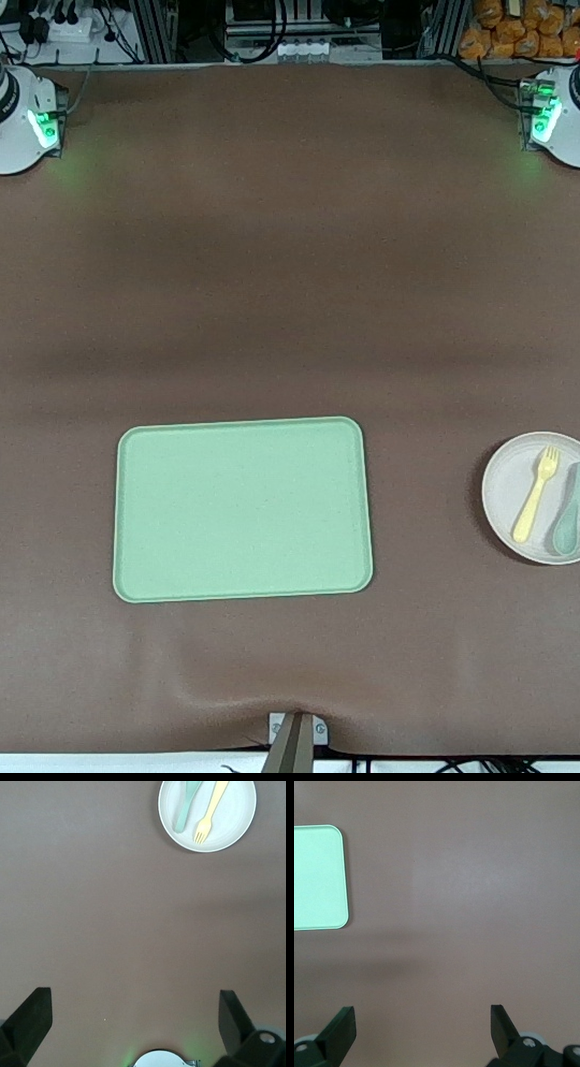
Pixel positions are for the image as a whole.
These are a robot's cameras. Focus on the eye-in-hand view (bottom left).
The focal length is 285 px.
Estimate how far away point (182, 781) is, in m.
0.59
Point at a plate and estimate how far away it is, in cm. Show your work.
Pixel: (240, 792)
Edges: (158, 801), (256, 801)
Size in the image = 256 - 158 = 98 px
Real size ≈ 20.1 cm
Depth = focal length · real size / size in the image = 285 · 20.1 / 98 = 58.5 cm
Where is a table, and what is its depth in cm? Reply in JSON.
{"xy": [133, 1001], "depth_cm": 70.0}
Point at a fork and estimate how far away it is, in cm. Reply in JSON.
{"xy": [212, 806], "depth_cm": 59.5}
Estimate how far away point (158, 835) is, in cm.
61.6
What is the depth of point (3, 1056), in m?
0.09
